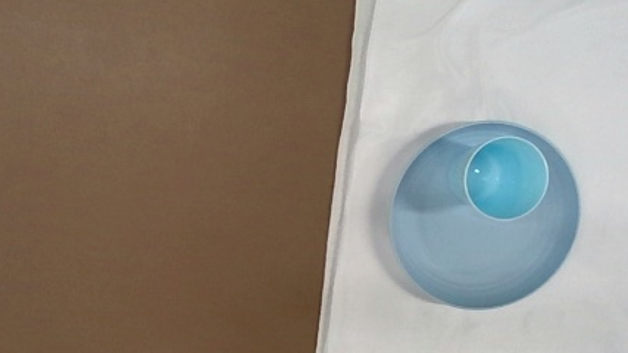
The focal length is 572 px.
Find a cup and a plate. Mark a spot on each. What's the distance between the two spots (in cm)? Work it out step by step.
Cup: pixel (507, 178), depth ~ 56.9 cm
Plate: pixel (461, 262), depth ~ 61.3 cm
Gap in the image plane ~ 9.2 cm
Depth gap = 61.3 - 56.9 = 4.4 cm
Distance = sqrt(gap in the image plane**2 + depth gap**2) = sqrt(9.2**2 + 4.4**2) = 10.2 cm
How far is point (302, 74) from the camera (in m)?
0.586
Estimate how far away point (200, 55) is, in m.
0.583
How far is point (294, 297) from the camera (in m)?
0.630
